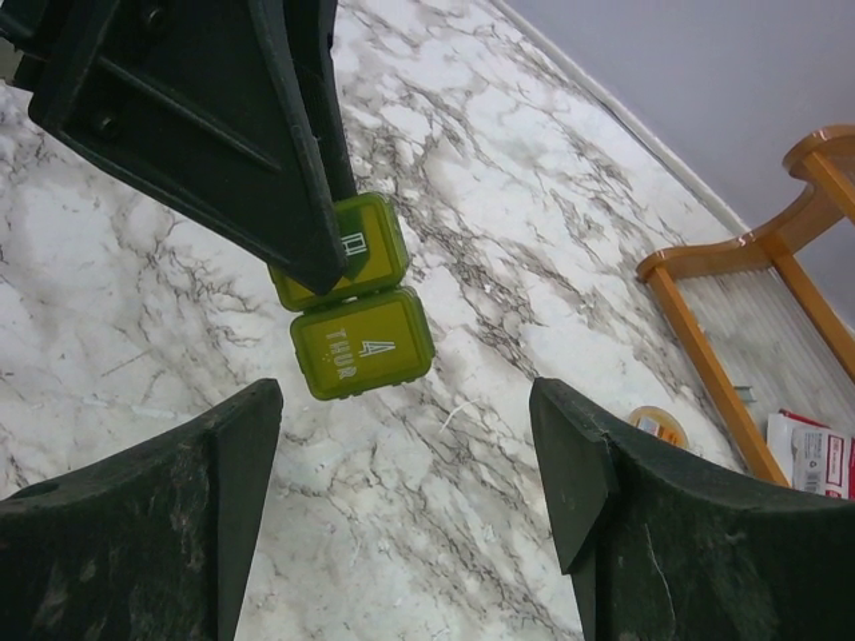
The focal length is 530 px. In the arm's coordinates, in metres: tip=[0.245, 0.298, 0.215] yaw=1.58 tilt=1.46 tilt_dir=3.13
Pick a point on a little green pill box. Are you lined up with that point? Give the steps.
Little green pill box: at (369, 343)
Where the gripper would land if lowered vertically: (331, 533)
Gap right in the picture ≈ -0.010 m, ignoring height (the point only appears right of the landing spot because of the viewpoint)
Gap up in the picture ≈ 0.016 m
Picture right, in the arm's axes = (cos(yaw), sin(yaw)) = (cos(1.58), sin(1.58)) = (-0.009, 1.000)
Picture up, in the arm's axes = (-sin(yaw), cos(yaw)) = (-1.000, -0.009)
Move = gap right * picture right + gap up * picture up = -0.010 * (-0.009, 1.000) + 0.016 * (-1.000, -0.009) = (-0.016, -0.010) m
Target = tip + move = (0.245, 0.298) + (-0.016, -0.010) = (0.229, 0.288) m
Distance to move = sqrt((-0.016)^2 + (-0.010)^2) = 0.019 m
Lined up (within 0.02 m)? 0.019 < 0.02, so yes
